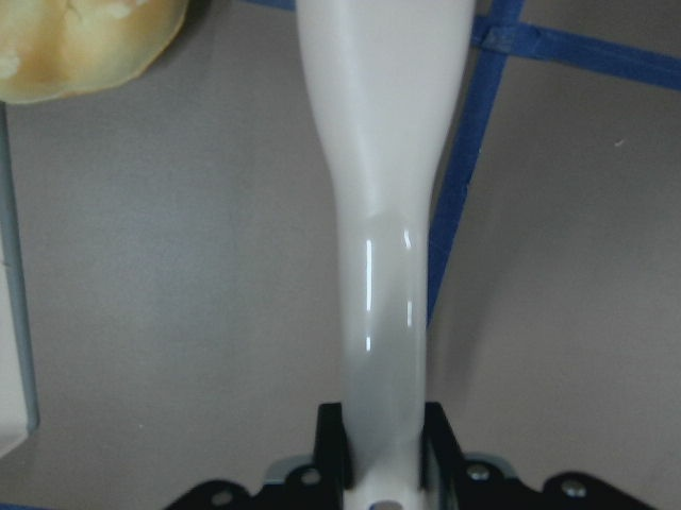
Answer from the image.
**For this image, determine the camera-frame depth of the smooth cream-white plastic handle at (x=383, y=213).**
12.9 centimetres

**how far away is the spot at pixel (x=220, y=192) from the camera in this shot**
17.7 centimetres

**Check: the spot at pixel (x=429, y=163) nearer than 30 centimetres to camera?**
yes

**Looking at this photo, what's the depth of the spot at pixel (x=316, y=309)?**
19.5 centimetres

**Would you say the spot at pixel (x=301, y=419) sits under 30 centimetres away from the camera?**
yes

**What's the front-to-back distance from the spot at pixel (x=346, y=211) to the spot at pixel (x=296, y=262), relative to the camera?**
5.6 centimetres

